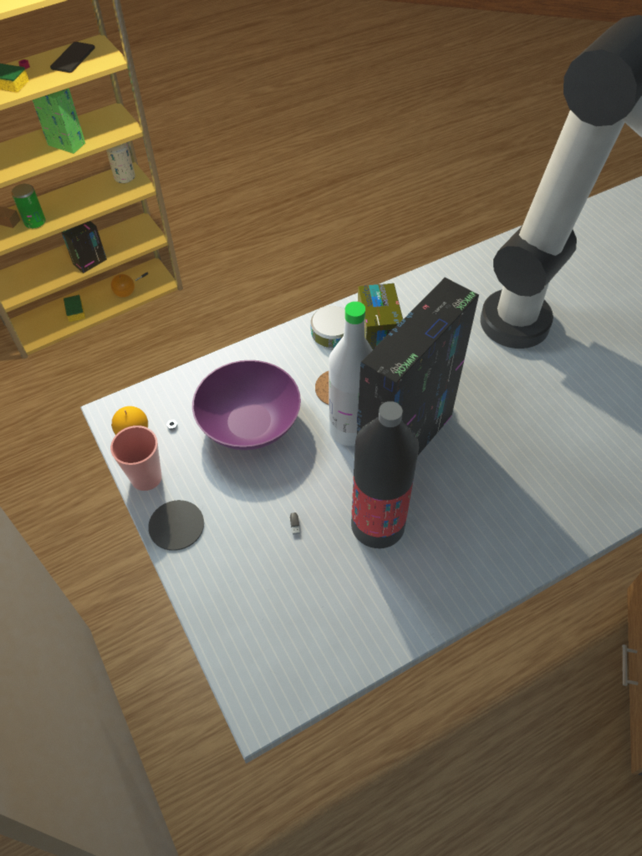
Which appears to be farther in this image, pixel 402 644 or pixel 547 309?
pixel 547 309

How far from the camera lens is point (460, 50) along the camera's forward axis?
12.138 ft

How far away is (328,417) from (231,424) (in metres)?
0.175

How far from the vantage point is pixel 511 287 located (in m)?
1.342

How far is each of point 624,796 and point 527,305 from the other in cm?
121.8

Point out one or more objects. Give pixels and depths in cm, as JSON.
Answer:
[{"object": "plug", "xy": [294, 523], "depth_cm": 121.6}, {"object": "can", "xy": [328, 326], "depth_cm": 142.9}]

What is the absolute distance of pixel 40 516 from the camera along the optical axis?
7.320 feet

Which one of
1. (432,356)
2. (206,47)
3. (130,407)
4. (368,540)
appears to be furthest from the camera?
(206,47)

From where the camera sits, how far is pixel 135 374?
99.92 inches

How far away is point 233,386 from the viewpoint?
136.4 centimetres

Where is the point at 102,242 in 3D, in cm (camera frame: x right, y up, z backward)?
(-75.1, 63.9, -258.8)

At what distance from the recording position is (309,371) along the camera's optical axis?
4.630 ft

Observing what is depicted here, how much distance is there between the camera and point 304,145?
10.724 feet

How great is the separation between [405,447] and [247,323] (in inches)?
69.07

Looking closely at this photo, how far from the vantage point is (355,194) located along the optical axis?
307.3 centimetres

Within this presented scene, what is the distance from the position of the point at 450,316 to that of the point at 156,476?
0.546m

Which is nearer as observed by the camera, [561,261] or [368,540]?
[368,540]

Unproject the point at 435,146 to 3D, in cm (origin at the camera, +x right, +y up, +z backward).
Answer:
(49.7, 121.5, -325.3)
